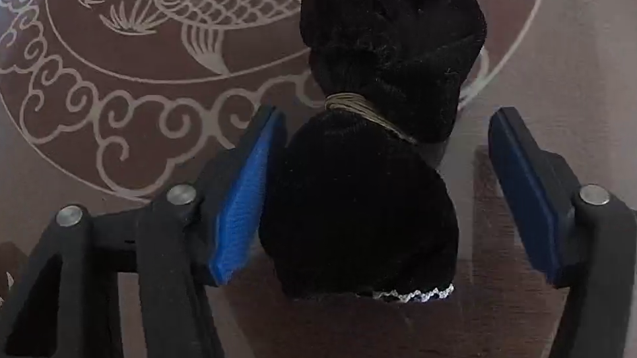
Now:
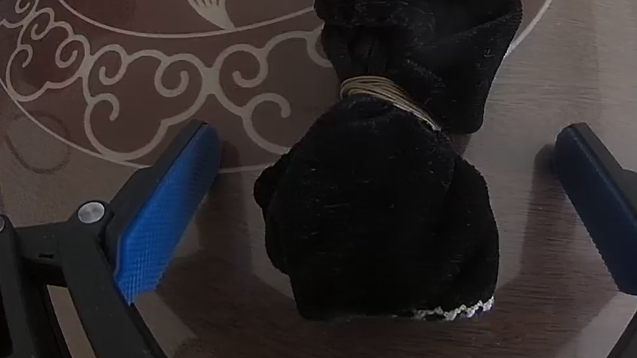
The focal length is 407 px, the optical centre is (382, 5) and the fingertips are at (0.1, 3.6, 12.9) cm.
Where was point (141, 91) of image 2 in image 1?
[148, 133]
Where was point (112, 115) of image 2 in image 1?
[122, 156]
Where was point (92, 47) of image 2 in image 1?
[100, 92]
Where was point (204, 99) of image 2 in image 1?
[206, 140]
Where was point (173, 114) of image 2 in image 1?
[178, 154]
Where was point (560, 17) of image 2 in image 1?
[534, 48]
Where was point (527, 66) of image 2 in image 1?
[501, 95]
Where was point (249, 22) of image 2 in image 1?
[243, 67]
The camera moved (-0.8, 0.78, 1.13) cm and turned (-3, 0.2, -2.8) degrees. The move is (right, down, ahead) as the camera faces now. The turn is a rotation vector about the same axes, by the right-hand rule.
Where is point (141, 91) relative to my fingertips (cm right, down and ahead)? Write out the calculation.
In image 1: (148, 133)
Lens distortion: too large to triangulate
Depth by eye ≈ 12.3 cm
Right of the camera ≈ -8.5 cm
Down from the camera ≈ 3.0 cm
Offset = (right, down, depth) - fingertips = (-8.5, 3.0, 12.3) - (0.1, 3.6, 12.9) = (-8.6, -0.6, -0.6) cm
Between the fingers? no
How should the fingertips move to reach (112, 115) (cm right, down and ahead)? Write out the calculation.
In image 1: (122, 156)
Lens distortion: too large to triangulate
Depth by eye ≈ 11.6 cm
Right of the camera ≈ -9.5 cm
Down from the camera ≈ 3.9 cm
Offset = (right, down, depth) - fingertips = (-9.5, 3.9, 11.6) - (0.1, 3.6, 12.9) = (-9.6, 0.3, -1.3) cm
Between the fingers? no
